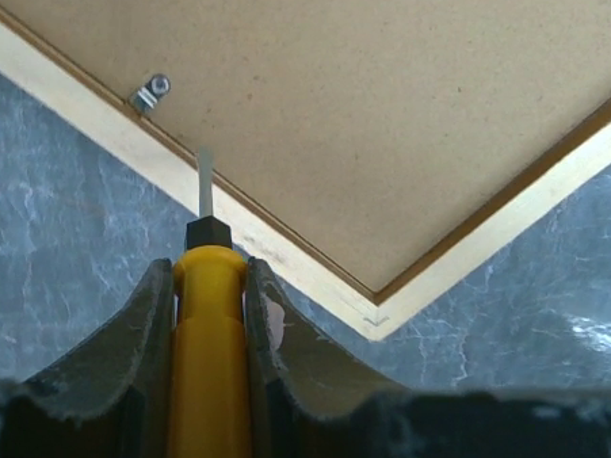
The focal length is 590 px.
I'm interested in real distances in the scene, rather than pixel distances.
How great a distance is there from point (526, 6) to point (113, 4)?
0.137 m

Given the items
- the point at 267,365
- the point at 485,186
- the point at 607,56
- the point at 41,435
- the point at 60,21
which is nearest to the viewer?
the point at 41,435

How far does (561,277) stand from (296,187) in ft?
0.422

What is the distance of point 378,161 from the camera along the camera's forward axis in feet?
0.738

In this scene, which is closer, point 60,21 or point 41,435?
point 41,435

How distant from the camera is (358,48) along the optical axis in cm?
20.2

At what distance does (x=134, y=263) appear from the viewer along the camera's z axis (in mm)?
251

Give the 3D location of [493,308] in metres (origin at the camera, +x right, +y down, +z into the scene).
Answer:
(0.083, 0.035, 0.280)

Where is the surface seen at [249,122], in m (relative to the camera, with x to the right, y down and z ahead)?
(-0.021, -0.039, 0.212)

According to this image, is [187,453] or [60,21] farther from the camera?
[60,21]

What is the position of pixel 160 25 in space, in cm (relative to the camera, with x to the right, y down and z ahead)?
(-4.9, -6.9, 19.0)

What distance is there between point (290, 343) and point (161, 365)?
0.066ft

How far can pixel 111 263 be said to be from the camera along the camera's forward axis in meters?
0.249

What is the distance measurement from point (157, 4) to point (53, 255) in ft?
0.397

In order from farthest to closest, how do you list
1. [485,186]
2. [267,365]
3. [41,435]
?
1. [485,186]
2. [267,365]
3. [41,435]

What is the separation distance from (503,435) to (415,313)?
0.222 metres

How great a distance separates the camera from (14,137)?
21.5 centimetres

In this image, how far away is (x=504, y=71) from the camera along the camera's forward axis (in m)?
0.212

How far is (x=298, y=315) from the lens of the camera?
10.7 cm

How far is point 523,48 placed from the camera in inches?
8.21

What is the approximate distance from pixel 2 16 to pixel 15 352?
165 mm

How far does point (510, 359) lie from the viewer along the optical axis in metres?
0.298
